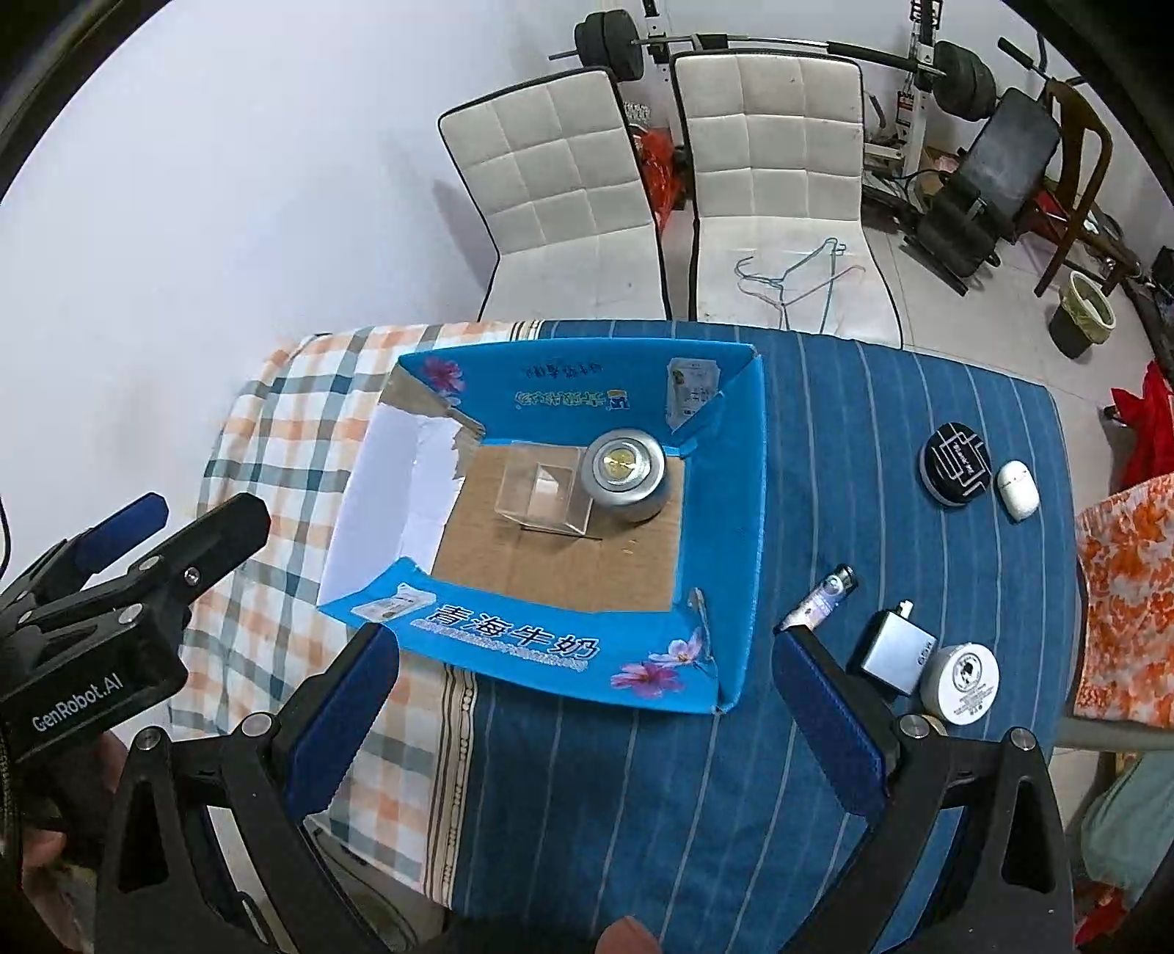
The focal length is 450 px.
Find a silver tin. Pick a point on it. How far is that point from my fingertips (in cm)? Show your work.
Where the fingertips would meet: at (585, 623), depth ≈ 12.9 cm
Silver tin: at (621, 472), depth ≈ 34.9 cm
Forward = object depth - fingertip depth = 34.9 - 12.9 = 22.0 cm
Right of the fingertips ≈ 3.0 cm
Down from the fingertips ≈ -5.7 cm
Total distance = sqrt(forward^2 + right^2 + down^2) = sqrt(22.0^2 + 3.0^2 + (-5.7)^2) = 22.9 cm
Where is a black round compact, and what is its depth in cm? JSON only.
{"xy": [955, 461], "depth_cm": 29.9}
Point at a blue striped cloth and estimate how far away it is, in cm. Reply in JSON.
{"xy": [711, 829], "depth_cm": 29.5}
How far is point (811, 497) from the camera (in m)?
0.358
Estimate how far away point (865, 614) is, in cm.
31.6
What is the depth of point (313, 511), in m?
0.522
